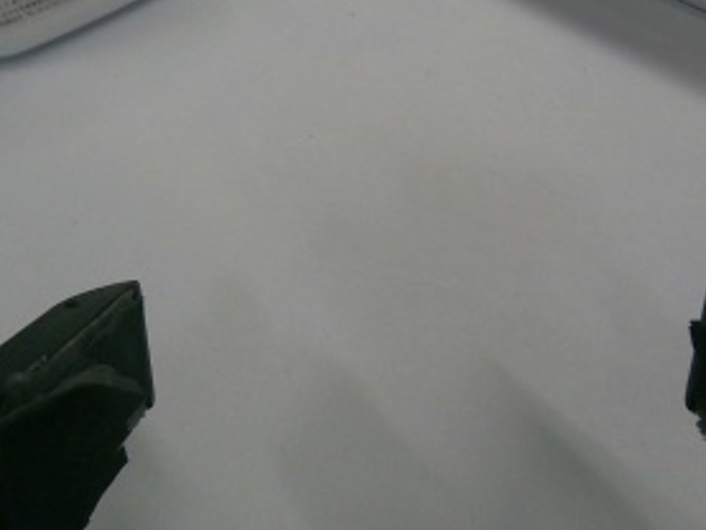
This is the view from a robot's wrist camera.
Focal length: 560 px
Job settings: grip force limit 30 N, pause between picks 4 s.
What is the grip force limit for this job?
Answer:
The grip force limit is 30 N.
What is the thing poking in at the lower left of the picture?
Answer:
A gripper finger
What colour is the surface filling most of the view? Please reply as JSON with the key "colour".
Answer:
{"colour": "white"}
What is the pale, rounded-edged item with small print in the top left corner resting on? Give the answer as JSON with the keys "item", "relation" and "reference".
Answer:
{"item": "pale item with small print", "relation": "on", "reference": "white surface"}
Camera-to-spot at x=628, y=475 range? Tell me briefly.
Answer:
The depth of the spot at x=628, y=475 is 4.8 in.
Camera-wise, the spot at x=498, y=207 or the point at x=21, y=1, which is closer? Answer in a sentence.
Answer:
In this photo, of the spot at x=498, y=207 and the point at x=21, y=1, the one closer to the camera is the spot at x=498, y=207.
